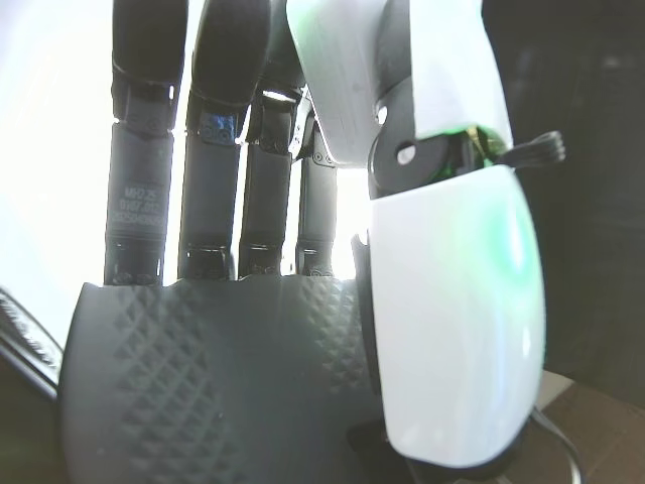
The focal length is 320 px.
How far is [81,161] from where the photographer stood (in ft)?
1.04

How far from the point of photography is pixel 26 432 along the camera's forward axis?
0.37 m

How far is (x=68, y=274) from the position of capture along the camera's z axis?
35.2 centimetres

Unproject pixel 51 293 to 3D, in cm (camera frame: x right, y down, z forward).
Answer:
(-31.2, 3.9, 35.3)

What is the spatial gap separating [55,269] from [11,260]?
0.04 m

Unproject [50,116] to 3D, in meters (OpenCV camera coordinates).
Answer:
(-0.264, -0.138, 0.293)

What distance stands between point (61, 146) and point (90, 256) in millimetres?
119

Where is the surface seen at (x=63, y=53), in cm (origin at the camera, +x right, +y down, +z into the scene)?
(-24.1, -19.0, 27.8)

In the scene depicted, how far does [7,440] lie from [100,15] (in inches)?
19.24

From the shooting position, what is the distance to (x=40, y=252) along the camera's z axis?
33.6 cm

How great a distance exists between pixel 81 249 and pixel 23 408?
21.8 cm

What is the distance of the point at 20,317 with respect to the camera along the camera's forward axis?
349mm

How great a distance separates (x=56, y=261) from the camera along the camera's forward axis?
34.4 centimetres

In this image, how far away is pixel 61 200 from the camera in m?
0.32

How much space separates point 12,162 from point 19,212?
0.05 metres

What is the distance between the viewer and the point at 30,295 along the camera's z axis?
1.138 feet

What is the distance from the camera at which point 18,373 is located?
35.8cm

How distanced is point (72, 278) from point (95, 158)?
14.0 centimetres
